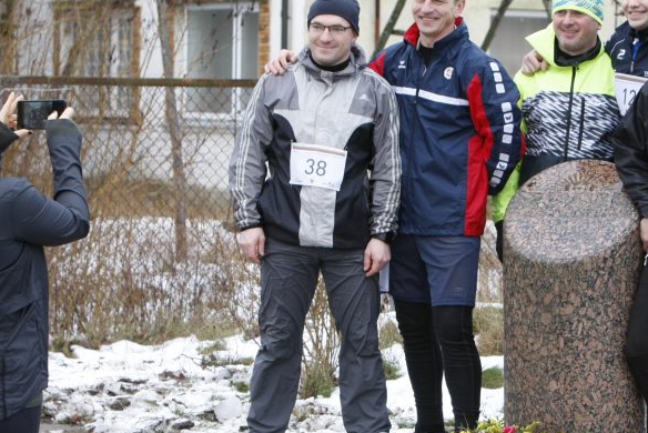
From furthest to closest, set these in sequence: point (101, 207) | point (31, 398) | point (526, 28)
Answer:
point (526, 28) → point (101, 207) → point (31, 398)

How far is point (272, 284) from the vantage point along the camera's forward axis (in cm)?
605

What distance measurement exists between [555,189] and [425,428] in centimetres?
123

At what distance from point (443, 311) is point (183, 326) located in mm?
3614

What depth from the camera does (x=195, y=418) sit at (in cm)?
713

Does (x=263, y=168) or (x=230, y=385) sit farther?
(x=230, y=385)

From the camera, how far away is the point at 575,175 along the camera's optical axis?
5745mm

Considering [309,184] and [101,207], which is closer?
[309,184]

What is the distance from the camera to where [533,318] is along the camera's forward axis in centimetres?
553

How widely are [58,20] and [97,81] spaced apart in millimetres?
2018

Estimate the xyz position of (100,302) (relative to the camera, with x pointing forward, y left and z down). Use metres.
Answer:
(9.24, 1.36, 0.52)

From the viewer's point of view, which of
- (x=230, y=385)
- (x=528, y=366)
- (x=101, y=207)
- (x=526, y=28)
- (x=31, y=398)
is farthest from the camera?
(x=526, y=28)

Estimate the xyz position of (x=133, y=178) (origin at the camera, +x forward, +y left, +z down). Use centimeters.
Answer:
(964, 121, -24)

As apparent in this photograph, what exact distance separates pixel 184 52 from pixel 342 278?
38.2 ft

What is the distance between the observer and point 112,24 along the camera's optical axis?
15.2m

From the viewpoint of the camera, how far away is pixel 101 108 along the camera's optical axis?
954 cm

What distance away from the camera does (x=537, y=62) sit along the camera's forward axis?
19.5 feet

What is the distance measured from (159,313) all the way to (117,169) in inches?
37.3

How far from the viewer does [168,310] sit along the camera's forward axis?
937 centimetres

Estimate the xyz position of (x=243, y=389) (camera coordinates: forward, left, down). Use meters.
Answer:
(7.79, 0.41, 0.89)

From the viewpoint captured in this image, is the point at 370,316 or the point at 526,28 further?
the point at 526,28

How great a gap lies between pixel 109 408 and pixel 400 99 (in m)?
2.32

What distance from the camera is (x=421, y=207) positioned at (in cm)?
596
